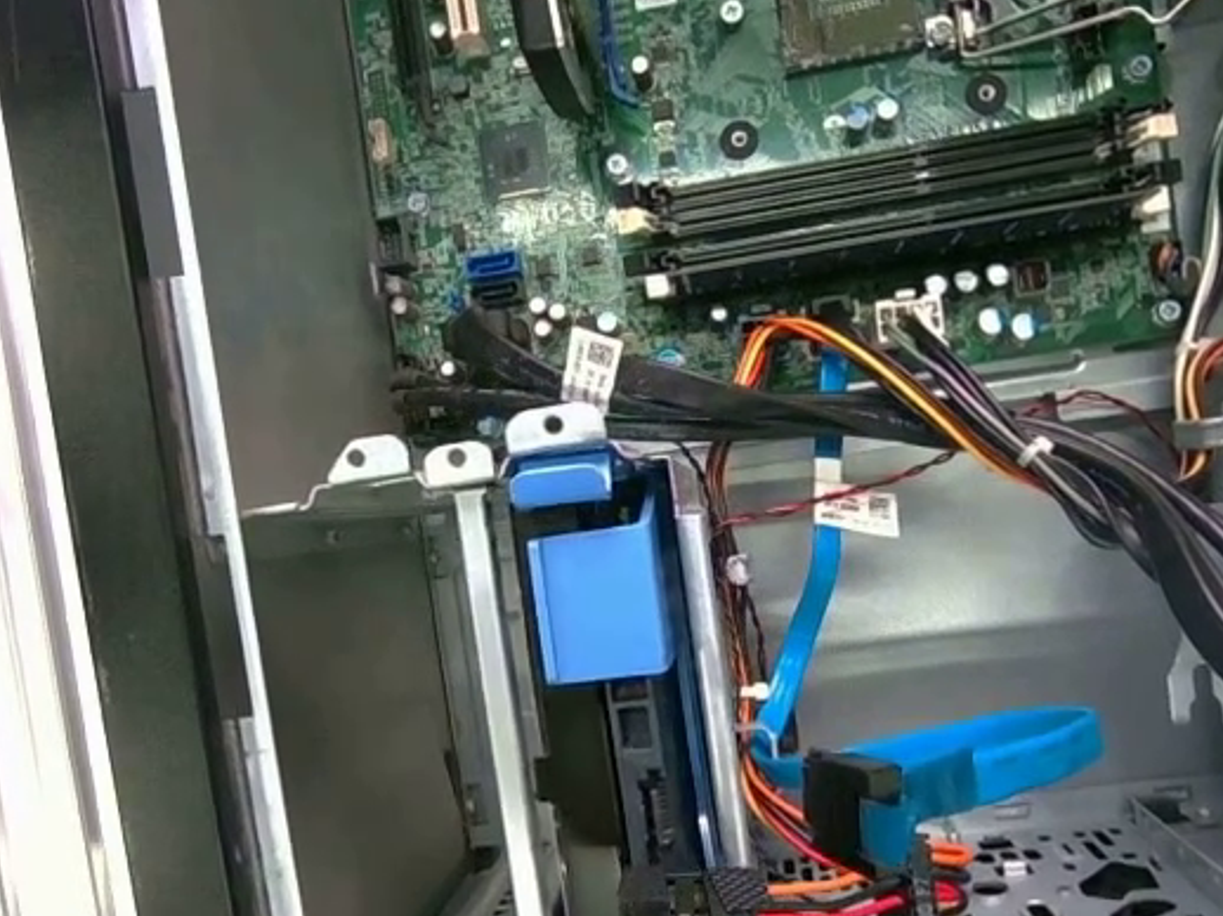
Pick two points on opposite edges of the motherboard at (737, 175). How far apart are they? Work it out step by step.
Physical span ≈ 24.4 cm
Endpoints: (374, 175), (1174, 175)
Span in the image = 1174 − 374 = 800 px
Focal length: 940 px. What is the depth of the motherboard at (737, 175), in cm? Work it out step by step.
Distance from the camera = focal length × physical span / span in the image = 940 × 24.4 / 800 = 28.7 cm
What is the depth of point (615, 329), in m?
0.300
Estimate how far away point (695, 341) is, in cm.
29.9
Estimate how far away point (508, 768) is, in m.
0.172
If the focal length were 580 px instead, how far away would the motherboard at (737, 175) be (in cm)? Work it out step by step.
Distance from the camera = focal length × physical span / span in the image = 580 × 24.4 / 800 = 17.7 cm
